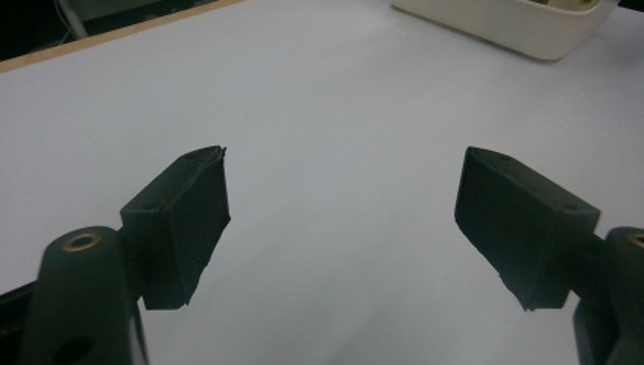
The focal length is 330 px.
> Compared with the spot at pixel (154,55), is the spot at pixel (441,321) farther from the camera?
Nope
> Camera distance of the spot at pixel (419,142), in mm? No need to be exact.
~249 mm
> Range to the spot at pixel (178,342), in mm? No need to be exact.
~151 mm
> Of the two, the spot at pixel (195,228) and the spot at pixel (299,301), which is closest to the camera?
The spot at pixel (195,228)
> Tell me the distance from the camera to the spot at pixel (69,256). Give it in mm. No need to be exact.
~66 mm
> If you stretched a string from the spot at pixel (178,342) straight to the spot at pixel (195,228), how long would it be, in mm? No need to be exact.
~96 mm
